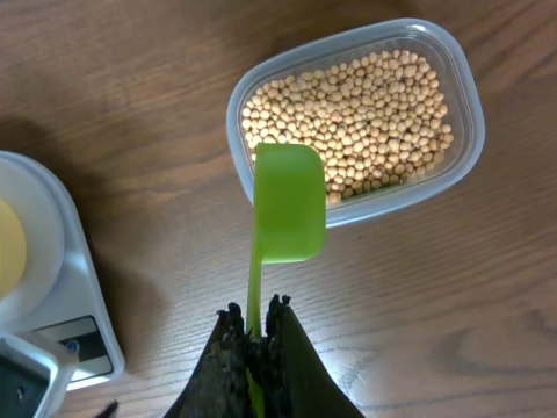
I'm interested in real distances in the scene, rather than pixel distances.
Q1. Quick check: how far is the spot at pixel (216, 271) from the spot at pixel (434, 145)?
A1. Roughly 19.8 centimeters

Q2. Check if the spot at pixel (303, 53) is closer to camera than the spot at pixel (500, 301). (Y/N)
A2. Y

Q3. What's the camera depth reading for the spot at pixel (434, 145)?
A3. Roughly 27.2 centimeters

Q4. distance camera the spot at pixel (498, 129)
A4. Roughly 32.2 centimeters

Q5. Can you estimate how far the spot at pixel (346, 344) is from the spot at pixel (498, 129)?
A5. Roughly 21.8 centimeters

